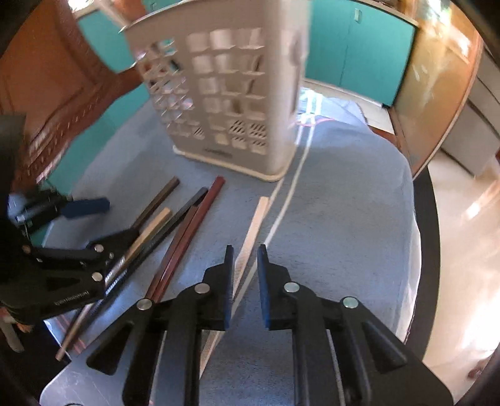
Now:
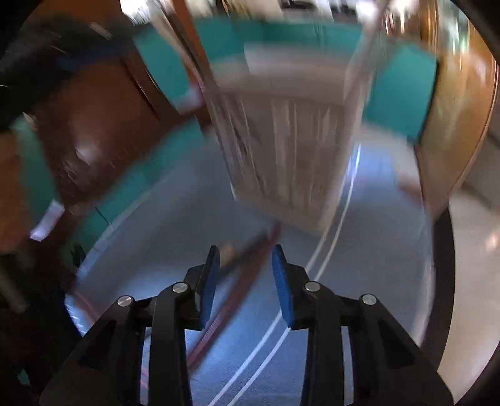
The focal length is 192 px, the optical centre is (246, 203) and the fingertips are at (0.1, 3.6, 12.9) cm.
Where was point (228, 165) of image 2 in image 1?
[164, 124]
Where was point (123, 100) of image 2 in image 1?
[64, 71]
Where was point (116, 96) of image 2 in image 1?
[58, 69]
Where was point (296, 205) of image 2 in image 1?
[238, 152]
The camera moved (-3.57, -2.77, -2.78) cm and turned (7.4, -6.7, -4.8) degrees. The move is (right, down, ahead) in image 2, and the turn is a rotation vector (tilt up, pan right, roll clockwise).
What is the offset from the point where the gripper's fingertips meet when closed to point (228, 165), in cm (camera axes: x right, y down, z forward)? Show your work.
In image 1: (164, 124)
Lens distortion: too large to triangulate
Depth ≈ 20.6 cm
Right of the camera = (x - centre x) × depth / focal length = (228 - 246) × 20.6 / 192 = -1.9 cm
Down from the camera = (y - centre y) × depth / focal length = (165 - 203) × 20.6 / 192 = -4.1 cm
From the fingertips = (right, down, depth) - fingertips = (-1.9, -4.1, 20.6) - (0.1, 3.6, 12.9) = (-2.0, -7.7, 7.7) cm
Between the fingers? no
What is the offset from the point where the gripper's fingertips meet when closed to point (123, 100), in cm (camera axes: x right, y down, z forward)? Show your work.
In image 1: (64, 71)
Lens distortion: too large to triangulate
Depth ≈ 18.9 cm
Right of the camera ≈ -16.3 cm
Down from the camera ≈ -13.7 cm
From the fingertips = (right, down, depth) - fingertips = (-16.3, -13.7, 18.9) - (0.1, 3.6, 12.9) = (-16.4, -17.3, 6.0) cm
Between the fingers? no
